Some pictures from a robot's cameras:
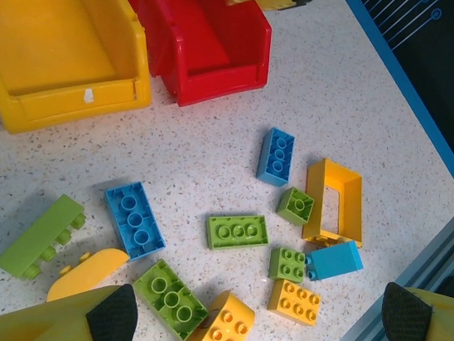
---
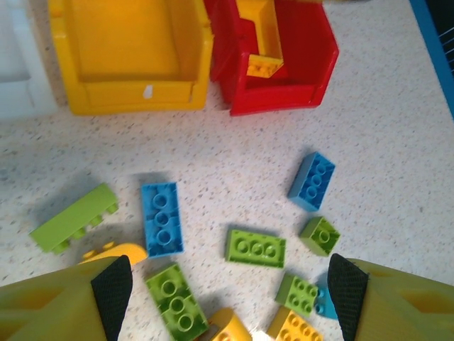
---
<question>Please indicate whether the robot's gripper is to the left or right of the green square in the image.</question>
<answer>left</answer>
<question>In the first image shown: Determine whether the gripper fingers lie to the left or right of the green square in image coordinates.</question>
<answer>left</answer>
